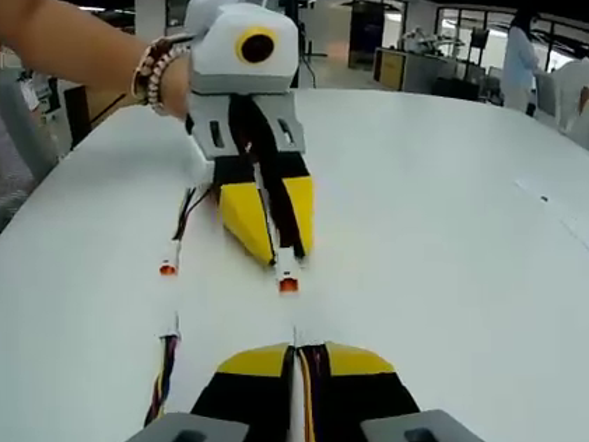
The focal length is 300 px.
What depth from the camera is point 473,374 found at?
112mm

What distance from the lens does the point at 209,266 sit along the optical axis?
0.569 feet

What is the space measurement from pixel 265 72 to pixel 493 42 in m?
6.119

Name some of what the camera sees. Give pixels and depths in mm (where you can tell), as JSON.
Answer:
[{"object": "orange-tipped connector", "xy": [287, 283], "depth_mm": 163}, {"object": "spare cable", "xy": [178, 232]}, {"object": "wires", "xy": [311, 435]}]

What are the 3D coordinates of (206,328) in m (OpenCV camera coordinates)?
(-0.045, 0.054, 0.138)

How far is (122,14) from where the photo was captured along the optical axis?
410.9cm

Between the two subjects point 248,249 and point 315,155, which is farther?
point 315,155

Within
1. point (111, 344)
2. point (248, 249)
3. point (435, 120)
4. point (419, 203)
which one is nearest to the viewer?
point (111, 344)

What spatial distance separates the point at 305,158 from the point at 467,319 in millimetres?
219

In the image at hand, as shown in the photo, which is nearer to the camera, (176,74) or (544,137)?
(176,74)

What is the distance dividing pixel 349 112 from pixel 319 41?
18.806ft

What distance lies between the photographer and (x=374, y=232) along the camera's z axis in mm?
203

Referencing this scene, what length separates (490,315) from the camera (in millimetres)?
140

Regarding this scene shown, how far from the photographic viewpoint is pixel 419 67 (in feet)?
12.860

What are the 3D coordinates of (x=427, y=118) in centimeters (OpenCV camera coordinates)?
(24.4, -18.9, 48.2)

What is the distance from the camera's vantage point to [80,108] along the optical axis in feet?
4.761

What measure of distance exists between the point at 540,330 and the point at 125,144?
470 millimetres

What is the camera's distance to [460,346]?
0.416ft
